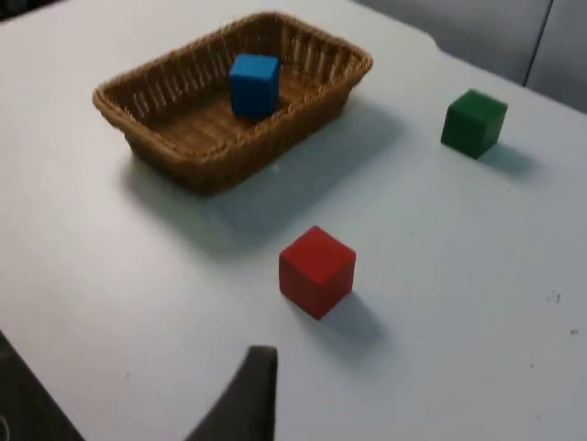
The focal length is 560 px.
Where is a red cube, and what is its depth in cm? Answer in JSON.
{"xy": [316, 271], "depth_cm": 47.2}
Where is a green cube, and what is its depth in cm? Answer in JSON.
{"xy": [473, 122], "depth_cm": 62.9}
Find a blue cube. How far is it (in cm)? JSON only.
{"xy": [253, 84], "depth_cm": 65.6}
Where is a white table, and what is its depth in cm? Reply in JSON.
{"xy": [440, 276], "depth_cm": 53.5}
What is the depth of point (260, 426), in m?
0.079
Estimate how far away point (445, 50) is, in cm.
90.3
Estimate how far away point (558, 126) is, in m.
0.703
